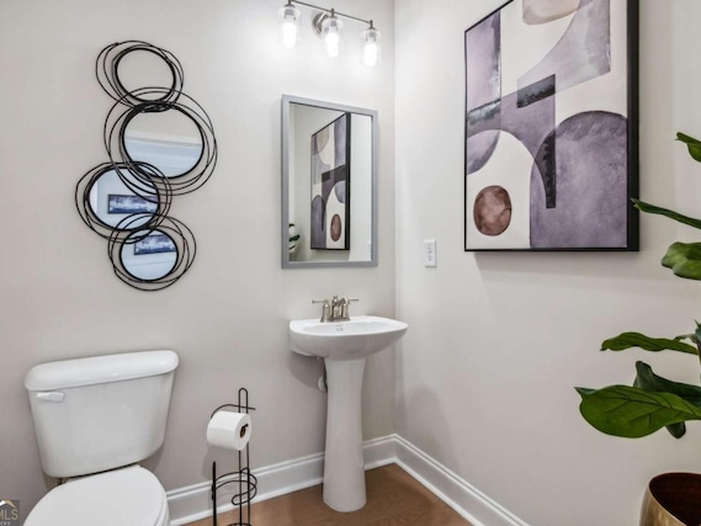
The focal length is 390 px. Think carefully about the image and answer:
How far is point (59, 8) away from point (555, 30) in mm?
1773

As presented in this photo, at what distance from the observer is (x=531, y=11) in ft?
4.49

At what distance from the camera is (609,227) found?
1.15 meters

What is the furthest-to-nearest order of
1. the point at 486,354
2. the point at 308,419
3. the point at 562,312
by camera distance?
the point at 308,419, the point at 486,354, the point at 562,312

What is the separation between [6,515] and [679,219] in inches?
77.0

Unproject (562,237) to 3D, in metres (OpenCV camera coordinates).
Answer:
(0.67, -0.08, 1.28)

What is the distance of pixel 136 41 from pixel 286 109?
25.8 inches

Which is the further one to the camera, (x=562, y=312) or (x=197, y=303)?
(x=197, y=303)

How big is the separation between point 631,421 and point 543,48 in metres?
1.20

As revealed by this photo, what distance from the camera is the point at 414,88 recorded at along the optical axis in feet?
6.53

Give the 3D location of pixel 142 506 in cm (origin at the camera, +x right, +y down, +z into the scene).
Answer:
(-58, 68, 108)

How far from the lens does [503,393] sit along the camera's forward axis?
5.05ft

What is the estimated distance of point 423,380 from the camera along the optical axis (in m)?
1.97

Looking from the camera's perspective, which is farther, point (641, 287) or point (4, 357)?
point (4, 357)

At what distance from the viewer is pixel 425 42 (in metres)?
1.91

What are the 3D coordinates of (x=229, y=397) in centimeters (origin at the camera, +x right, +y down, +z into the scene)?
(-55, 61, 175)

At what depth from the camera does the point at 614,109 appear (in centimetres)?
114

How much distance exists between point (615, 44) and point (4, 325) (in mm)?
2176

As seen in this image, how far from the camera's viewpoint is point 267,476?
1825 mm

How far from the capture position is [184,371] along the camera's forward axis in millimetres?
1656

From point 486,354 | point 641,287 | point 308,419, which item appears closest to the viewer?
point 641,287

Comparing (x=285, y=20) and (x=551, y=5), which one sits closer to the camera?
(x=551, y=5)

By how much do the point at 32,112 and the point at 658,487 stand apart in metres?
2.20
